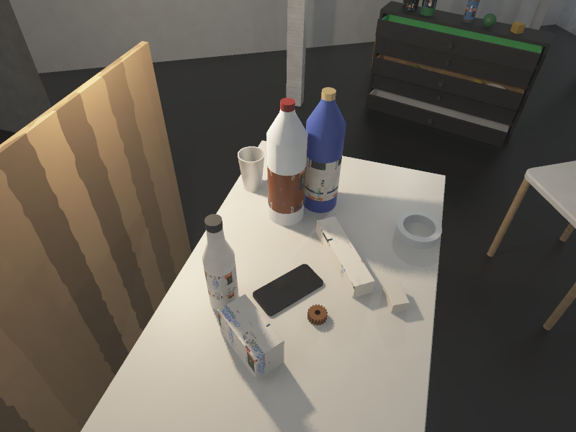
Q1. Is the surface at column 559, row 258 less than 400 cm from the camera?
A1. Yes

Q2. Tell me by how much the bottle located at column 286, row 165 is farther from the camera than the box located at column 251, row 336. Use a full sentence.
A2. The front-to-back separation from the box located at column 251, row 336 back to the bottle located at column 286, row 165 is 17.8 cm.

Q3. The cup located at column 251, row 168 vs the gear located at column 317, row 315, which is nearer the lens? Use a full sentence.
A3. In this photo, of the cup located at column 251, row 168 and the gear located at column 317, row 315, the one closer to the camera is the gear.

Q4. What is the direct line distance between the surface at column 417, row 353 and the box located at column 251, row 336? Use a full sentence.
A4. The segment joining the surface at column 417, row 353 and the box located at column 251, row 336 has a length of 31.8 cm.

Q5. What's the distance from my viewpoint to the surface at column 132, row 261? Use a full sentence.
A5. The distance from the camera to the surface at column 132, row 261 is 141.4 cm.

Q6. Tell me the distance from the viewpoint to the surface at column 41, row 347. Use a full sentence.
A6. The surface at column 41, row 347 sits 108.6 cm from the camera.

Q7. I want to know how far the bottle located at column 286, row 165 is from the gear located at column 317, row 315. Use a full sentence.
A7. The distance from the bottle located at column 286, row 165 to the gear located at column 317, row 315 is 31.8 cm.

